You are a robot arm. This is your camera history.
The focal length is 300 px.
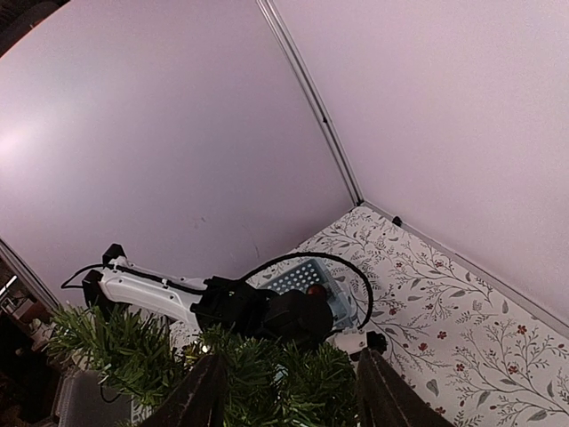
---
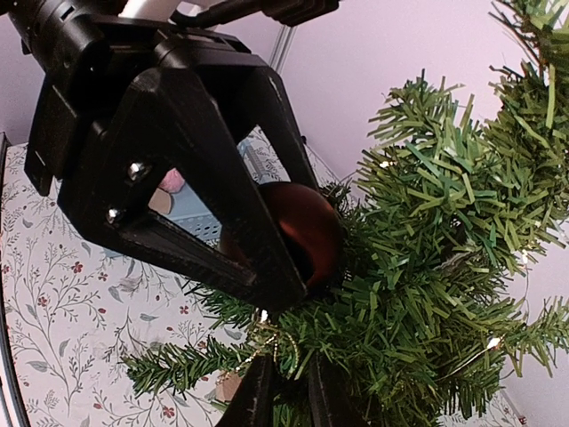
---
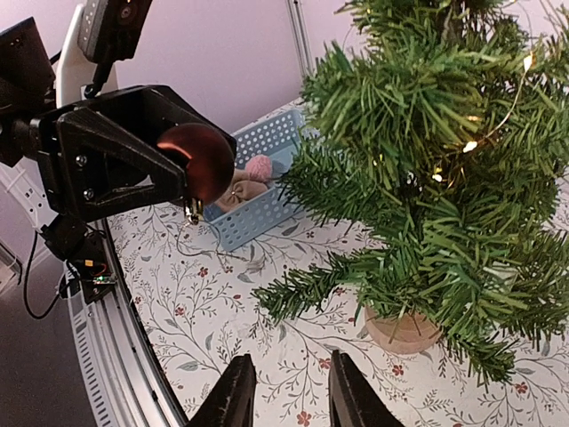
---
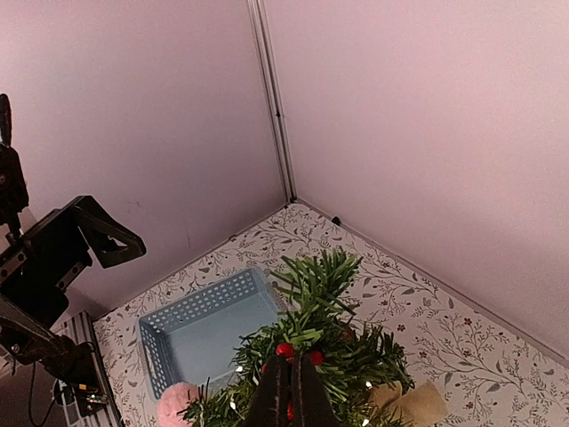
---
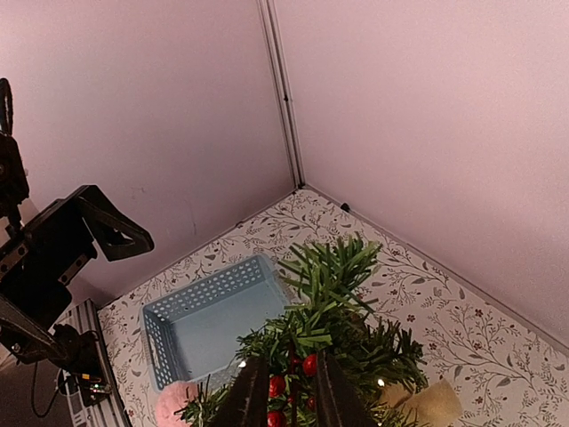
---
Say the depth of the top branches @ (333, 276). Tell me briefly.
Depth: 0.126 meters.

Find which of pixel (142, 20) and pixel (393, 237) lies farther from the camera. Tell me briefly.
The more distant is pixel (393, 237).

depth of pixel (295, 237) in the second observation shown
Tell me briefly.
The camera is 0.098 meters from pixel (295, 237) in the second observation shown.

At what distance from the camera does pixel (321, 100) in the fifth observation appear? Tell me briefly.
0.702 meters.

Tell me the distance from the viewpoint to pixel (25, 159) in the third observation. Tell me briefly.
About 0.369 meters from the camera.

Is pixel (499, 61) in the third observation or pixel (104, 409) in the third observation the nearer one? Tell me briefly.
That's pixel (499, 61) in the third observation.

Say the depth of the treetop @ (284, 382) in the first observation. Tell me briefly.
0.183 meters.

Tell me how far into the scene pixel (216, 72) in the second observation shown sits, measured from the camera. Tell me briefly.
Depth: 0.092 meters.

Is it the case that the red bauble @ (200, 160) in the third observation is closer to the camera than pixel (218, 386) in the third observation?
No

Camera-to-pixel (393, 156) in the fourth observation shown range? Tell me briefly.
About 0.590 meters.

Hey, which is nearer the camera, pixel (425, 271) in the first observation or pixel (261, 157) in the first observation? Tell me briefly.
It looks like pixel (425, 271) in the first observation is nearer.

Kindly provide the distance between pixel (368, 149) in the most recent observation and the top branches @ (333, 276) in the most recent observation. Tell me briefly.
About 0.584 meters apart.

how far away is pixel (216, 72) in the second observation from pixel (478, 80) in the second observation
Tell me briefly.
Close to 0.513 meters.

